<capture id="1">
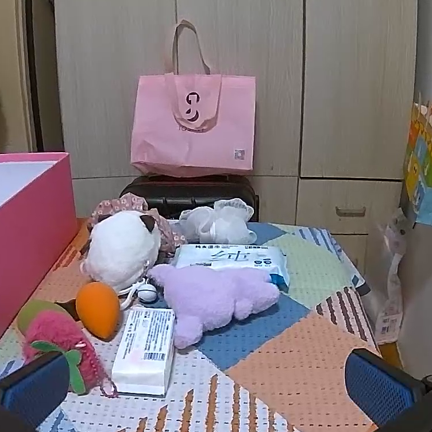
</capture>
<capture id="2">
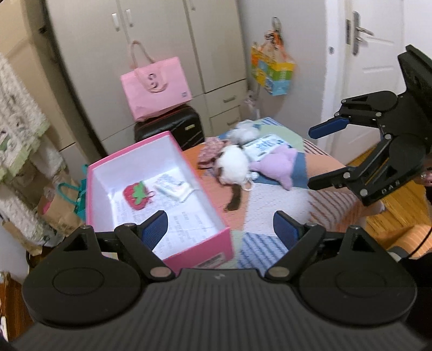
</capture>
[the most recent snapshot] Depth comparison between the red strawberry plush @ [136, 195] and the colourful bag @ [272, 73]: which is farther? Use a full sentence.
Of the red strawberry plush @ [136, 195] and the colourful bag @ [272, 73], the more distant from the viewpoint is the colourful bag.
